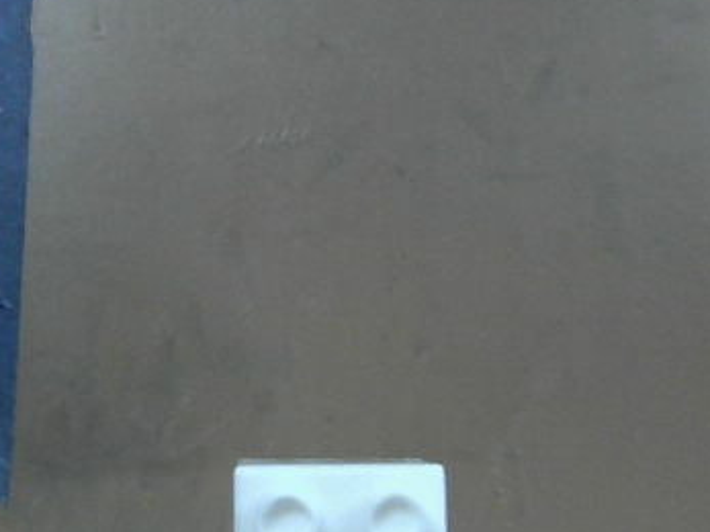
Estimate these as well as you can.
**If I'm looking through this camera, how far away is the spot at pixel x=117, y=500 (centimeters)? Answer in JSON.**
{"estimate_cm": 18.6}

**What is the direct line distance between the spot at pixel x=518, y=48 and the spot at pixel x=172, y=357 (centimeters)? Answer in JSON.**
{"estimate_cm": 10.1}

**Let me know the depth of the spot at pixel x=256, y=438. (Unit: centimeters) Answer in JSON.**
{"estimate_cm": 19.2}

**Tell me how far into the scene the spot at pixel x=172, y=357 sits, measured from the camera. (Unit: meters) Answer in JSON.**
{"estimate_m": 0.192}

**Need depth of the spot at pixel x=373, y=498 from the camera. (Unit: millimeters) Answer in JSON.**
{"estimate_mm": 139}

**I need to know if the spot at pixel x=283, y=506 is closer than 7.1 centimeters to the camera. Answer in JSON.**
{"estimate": false}

